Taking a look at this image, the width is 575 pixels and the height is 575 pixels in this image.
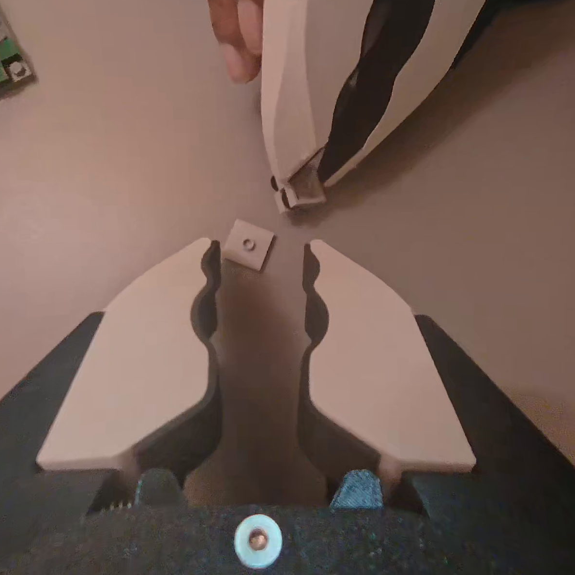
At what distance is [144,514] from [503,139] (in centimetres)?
18.1

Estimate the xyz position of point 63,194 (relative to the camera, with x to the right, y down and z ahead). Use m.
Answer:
(-0.091, -0.038, 0.151)

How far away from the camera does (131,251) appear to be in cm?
15.1

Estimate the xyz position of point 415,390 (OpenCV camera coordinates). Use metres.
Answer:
(0.024, 0.019, 0.077)

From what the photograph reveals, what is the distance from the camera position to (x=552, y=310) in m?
0.159

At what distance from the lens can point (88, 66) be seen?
0.156m

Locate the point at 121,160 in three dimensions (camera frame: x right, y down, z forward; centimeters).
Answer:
(-6.8, -5.2, 15.4)

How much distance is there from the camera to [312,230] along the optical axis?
0.513ft

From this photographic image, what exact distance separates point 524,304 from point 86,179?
0.181 m

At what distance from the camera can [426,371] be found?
0.081m

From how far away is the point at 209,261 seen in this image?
113 mm

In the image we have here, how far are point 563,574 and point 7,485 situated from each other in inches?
3.04

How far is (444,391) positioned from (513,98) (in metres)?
0.148

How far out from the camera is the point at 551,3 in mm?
171

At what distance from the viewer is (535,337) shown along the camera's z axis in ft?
0.515

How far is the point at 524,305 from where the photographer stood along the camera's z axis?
0.519 feet

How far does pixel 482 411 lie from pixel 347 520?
0.036 metres
